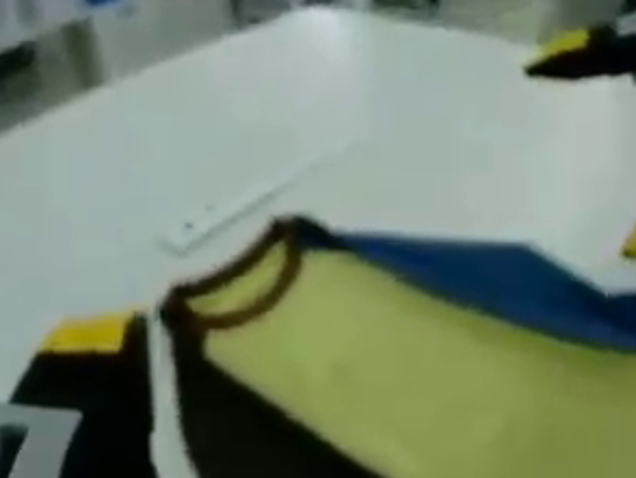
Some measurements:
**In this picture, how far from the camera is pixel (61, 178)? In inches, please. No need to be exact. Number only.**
24

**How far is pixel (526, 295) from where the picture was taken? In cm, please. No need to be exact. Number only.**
33

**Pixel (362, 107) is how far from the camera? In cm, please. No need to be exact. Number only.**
65

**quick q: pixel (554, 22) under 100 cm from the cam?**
No.

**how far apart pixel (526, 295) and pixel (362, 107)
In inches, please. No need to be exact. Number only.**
16

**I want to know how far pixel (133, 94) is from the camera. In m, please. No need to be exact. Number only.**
0.81

